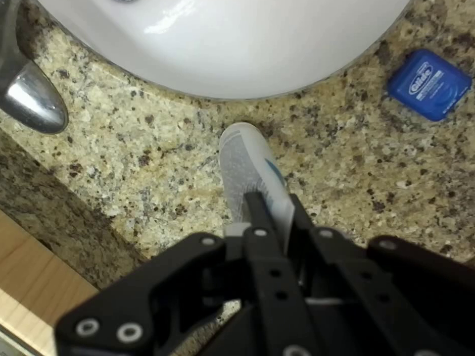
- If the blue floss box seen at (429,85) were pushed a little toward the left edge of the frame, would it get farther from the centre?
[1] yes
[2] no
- [2] no
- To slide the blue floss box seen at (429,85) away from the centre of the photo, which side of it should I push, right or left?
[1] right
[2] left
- [2] left
